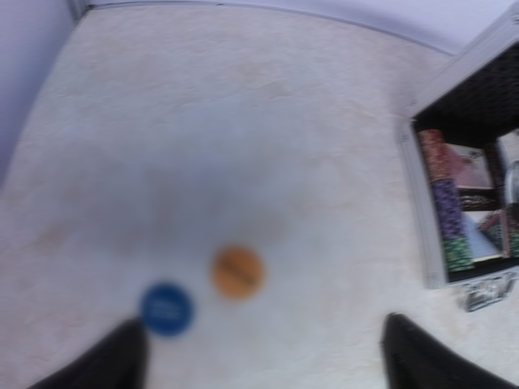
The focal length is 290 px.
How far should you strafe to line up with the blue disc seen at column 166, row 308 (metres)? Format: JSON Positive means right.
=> {"right_m": -0.086}
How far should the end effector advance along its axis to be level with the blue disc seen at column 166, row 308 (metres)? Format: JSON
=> {"answer_m": 0.106}
